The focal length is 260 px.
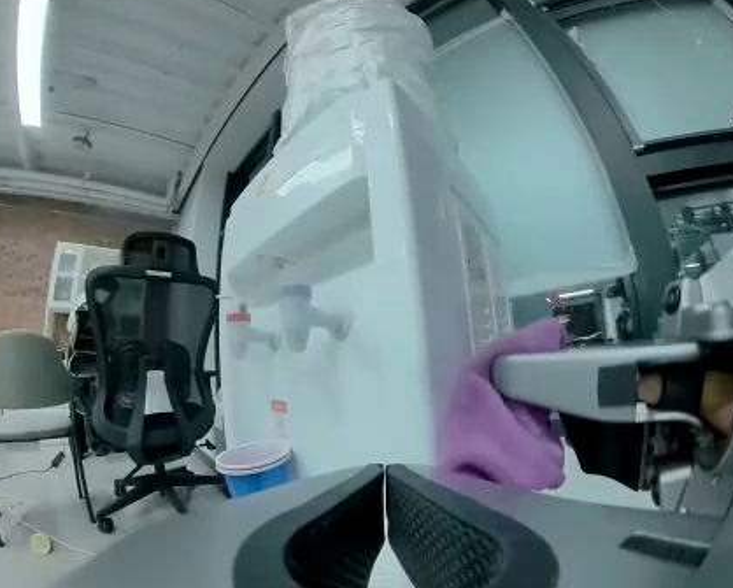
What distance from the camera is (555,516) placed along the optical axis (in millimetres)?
48

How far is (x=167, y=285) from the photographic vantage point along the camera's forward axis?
0.863 m

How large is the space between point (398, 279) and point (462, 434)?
3.63 inches

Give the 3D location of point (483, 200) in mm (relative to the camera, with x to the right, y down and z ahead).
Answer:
(152, -127, 331)

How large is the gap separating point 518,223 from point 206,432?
136.4 cm

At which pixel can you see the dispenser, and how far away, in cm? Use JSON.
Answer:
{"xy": [360, 295], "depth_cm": 20.5}

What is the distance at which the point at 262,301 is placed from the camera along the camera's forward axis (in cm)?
30.6

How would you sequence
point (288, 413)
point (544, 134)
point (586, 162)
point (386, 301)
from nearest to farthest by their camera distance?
point (386, 301)
point (288, 413)
point (586, 162)
point (544, 134)

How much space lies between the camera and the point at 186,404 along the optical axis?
0.875 metres

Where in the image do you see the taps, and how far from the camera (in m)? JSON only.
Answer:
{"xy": [291, 318], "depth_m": 0.178}

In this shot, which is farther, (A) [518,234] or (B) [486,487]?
(A) [518,234]

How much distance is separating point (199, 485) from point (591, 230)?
1750 millimetres

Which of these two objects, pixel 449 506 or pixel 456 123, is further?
pixel 456 123

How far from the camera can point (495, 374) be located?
13.3 cm

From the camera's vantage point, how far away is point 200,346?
3.265ft

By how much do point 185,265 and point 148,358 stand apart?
372 millimetres

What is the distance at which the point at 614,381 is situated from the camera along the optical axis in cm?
8.2

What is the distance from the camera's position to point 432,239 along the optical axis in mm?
168

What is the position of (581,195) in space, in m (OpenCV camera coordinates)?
(0.584, -0.295, 0.603)
